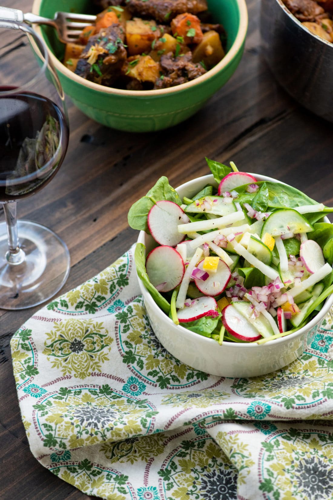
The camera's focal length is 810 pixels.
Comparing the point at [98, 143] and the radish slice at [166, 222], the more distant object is the point at [98, 143].
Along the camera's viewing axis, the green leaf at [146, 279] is 57.3 cm out.
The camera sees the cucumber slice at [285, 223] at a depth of 59.3 cm.
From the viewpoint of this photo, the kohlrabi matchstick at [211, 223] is 59.3 cm away.
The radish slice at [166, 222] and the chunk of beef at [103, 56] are 16.5 cm apart.
